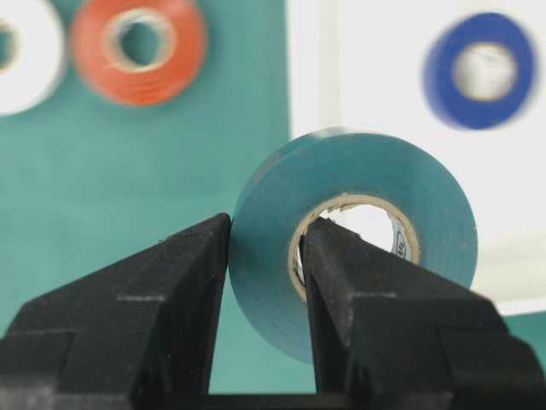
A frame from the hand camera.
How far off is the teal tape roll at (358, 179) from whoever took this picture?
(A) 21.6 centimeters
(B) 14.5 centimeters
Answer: (B) 14.5 centimeters
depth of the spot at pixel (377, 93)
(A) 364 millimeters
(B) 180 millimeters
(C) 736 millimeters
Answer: (A) 364 millimeters
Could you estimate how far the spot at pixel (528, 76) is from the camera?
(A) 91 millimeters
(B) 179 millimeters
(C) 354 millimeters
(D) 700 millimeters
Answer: (C) 354 millimeters
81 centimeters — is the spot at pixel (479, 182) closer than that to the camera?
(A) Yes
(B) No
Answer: (A) Yes
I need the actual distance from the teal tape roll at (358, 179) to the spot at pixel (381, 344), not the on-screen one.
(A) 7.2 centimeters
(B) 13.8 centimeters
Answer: (A) 7.2 centimeters
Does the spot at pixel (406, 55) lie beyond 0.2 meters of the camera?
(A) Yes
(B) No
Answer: (A) Yes
